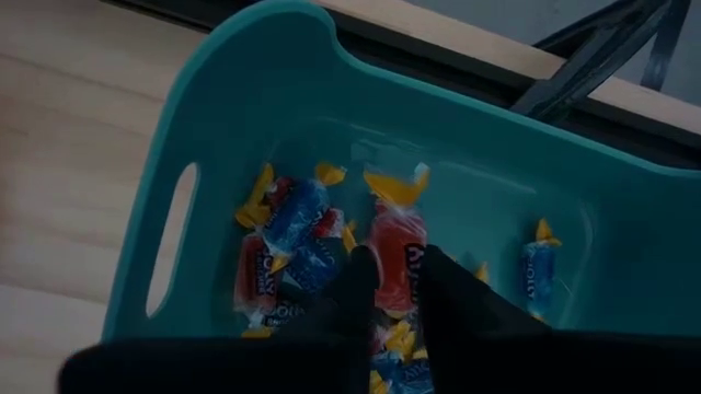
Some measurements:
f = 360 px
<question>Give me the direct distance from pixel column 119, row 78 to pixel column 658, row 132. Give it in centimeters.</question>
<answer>25.2 centimeters</answer>
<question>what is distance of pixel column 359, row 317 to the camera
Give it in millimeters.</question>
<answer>66 millimeters</answer>
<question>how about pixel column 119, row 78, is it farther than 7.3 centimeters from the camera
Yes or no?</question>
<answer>yes</answer>
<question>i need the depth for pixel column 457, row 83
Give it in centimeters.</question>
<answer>15.9 centimeters</answer>
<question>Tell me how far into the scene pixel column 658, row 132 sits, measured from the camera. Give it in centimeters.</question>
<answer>17.0 centimeters</answer>
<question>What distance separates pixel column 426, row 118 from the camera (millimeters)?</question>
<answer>140 millimeters</answer>
